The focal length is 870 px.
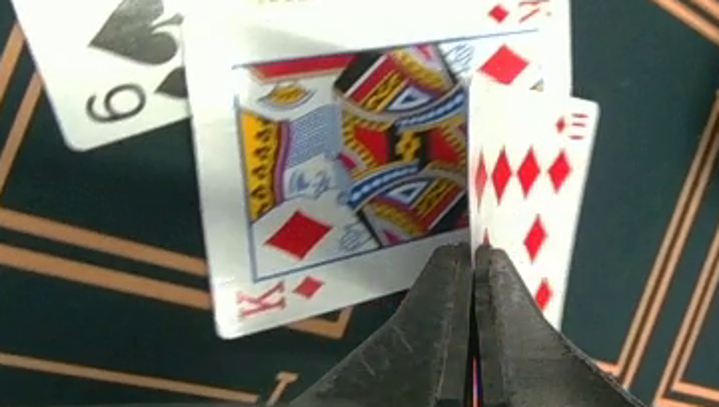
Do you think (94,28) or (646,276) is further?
(646,276)

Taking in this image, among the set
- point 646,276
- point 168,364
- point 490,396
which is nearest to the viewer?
point 490,396

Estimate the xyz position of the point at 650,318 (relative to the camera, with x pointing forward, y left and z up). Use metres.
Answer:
(0.230, -0.079, -0.031)

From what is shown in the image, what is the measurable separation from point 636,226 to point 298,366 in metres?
0.095

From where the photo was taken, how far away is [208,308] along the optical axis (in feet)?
0.564

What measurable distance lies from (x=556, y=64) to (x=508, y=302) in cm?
9.7

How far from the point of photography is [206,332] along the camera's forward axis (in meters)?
0.173

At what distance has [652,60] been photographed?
0.685 ft

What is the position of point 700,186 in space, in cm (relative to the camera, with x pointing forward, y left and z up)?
(22.8, -9.3, 0.4)

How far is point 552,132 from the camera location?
0.640ft

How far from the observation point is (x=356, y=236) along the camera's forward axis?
182 millimetres

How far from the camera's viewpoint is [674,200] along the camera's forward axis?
22.4 centimetres

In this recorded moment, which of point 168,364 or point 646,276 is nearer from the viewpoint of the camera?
point 168,364

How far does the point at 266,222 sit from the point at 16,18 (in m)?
0.056

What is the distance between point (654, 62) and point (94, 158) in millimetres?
133

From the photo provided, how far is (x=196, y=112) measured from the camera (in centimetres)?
16.1

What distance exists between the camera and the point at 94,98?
6.02 inches

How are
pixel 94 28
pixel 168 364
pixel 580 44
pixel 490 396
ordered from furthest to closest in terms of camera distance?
pixel 580 44 → pixel 168 364 → pixel 94 28 → pixel 490 396

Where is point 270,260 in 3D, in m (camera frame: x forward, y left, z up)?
(0.174, 0.017, -0.011)

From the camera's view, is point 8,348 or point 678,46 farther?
point 678,46

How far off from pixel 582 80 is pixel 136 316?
111 millimetres

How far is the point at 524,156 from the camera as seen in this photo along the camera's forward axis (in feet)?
0.602

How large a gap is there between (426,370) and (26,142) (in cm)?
8.9
